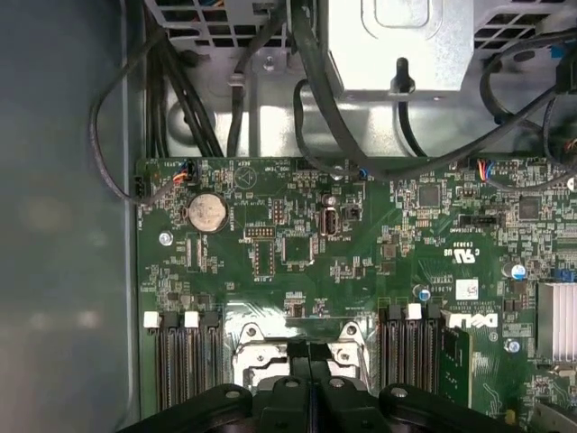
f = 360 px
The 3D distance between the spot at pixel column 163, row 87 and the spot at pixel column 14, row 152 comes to 11.8 cm.
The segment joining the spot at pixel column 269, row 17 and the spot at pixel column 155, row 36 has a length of 6.0 cm.
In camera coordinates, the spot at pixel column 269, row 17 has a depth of 17.0 cm.
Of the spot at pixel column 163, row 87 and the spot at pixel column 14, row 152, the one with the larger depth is the spot at pixel column 163, row 87.
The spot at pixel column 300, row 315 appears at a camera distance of 20.3 cm.
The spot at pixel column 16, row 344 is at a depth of 11.2 cm.
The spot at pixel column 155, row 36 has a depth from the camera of 18.1 cm.
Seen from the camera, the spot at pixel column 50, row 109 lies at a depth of 12.9 cm.
